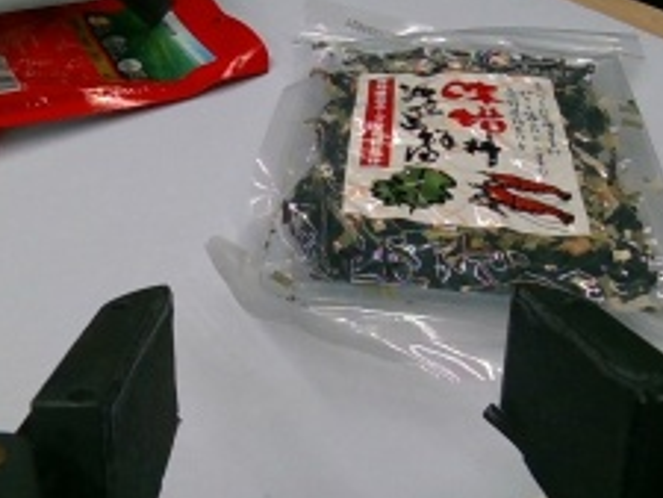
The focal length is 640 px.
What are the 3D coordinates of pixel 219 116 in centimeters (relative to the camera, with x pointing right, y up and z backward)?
(-6.1, 7.1, -34.7)

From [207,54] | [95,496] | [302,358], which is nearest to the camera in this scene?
[95,496]

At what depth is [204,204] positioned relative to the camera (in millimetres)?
296

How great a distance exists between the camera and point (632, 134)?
312mm

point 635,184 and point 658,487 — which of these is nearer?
point 658,487

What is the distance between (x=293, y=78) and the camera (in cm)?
37.4

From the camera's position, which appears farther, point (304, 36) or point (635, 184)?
point (304, 36)

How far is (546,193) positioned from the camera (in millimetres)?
278

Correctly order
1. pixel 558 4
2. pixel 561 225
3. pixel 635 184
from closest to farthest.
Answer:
1. pixel 561 225
2. pixel 635 184
3. pixel 558 4

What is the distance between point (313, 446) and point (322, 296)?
5.6 centimetres

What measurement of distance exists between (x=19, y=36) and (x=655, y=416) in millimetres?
419

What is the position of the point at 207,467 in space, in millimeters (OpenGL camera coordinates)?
(-40, -71, -202)

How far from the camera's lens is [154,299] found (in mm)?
94

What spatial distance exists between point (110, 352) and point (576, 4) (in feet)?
1.454

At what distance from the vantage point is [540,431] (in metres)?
0.091

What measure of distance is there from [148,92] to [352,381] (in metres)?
0.214

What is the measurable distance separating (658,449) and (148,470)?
0.198 ft

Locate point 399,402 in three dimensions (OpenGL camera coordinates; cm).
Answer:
(2.3, -5.3, -22.1)

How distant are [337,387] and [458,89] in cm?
18.1

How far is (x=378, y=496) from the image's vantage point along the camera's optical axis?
0.644 ft

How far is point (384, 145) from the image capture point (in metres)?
0.298

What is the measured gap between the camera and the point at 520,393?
0.097 meters

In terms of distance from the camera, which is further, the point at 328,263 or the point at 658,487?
the point at 328,263
